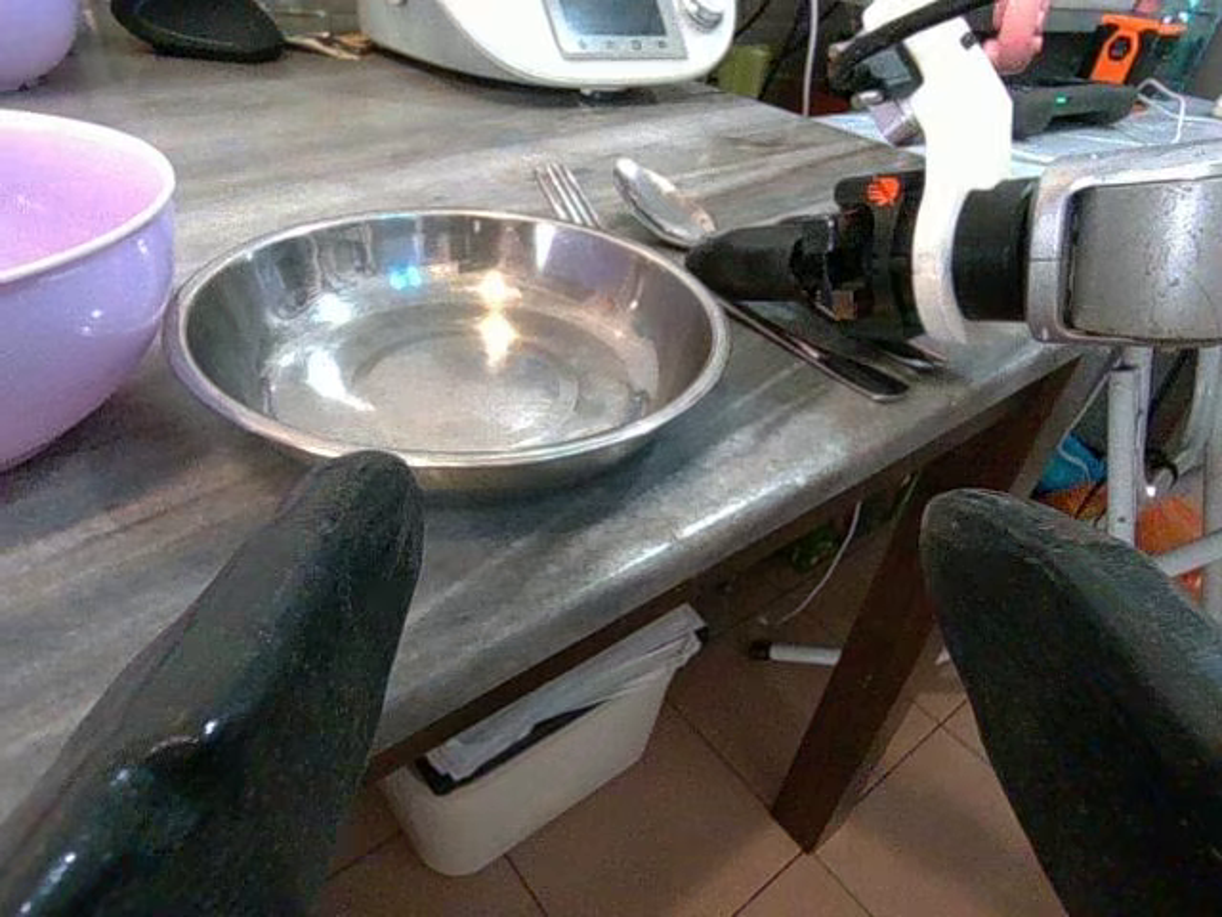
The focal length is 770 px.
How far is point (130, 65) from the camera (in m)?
0.528
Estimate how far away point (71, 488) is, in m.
0.193
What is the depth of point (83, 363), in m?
0.168
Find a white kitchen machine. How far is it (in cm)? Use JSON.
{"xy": [537, 42], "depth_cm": 53.2}
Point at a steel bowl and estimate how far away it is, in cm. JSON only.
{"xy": [506, 352], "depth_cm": 26.5}
